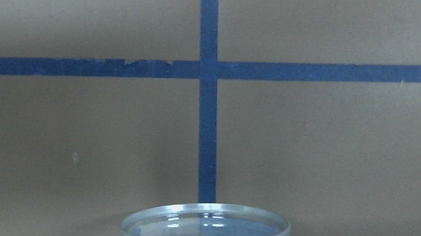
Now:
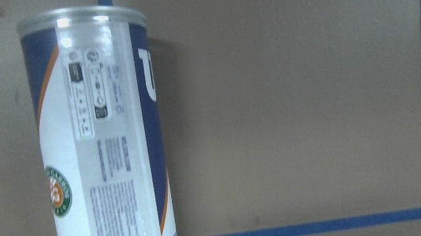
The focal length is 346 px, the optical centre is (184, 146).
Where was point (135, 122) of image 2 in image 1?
out of view
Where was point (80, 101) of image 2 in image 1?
out of view
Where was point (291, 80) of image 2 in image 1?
out of view
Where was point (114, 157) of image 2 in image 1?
out of view
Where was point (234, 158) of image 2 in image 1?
out of view
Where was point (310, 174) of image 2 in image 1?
out of view
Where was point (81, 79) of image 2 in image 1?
out of view
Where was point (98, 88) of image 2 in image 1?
out of view
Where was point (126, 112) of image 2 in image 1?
out of view
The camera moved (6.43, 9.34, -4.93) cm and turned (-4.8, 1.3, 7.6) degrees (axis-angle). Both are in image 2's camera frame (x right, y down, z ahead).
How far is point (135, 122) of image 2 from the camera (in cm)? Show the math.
Same point in image 1: out of view, so can't triangulate
Depth by eye ≈ 18.7 cm
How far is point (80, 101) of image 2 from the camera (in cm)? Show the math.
Same point in image 1: out of view, so can't triangulate
Depth by eye ≈ 17.8 cm
